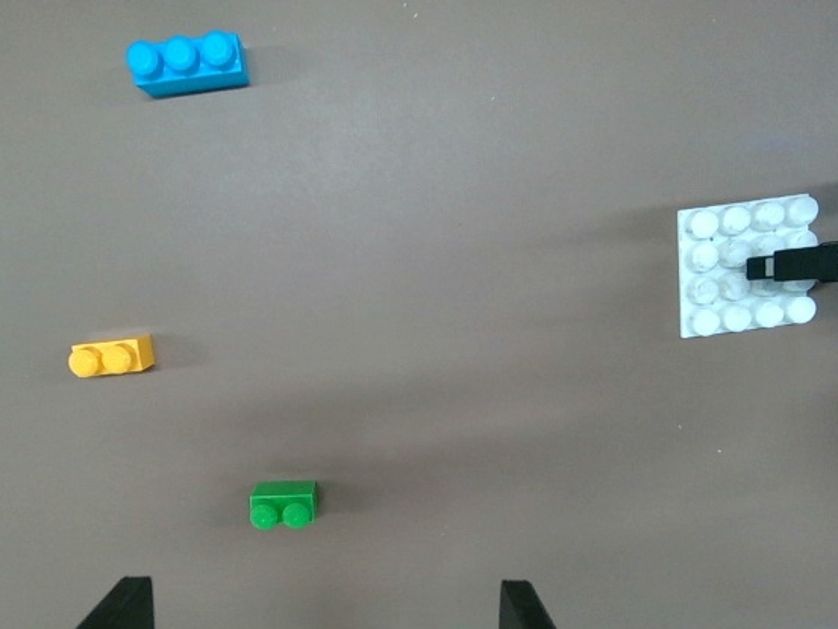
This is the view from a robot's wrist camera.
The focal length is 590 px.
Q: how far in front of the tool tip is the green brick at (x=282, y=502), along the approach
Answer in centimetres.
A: 40.5 cm
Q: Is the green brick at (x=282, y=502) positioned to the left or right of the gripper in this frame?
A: Left
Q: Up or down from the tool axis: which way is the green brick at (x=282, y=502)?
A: Down
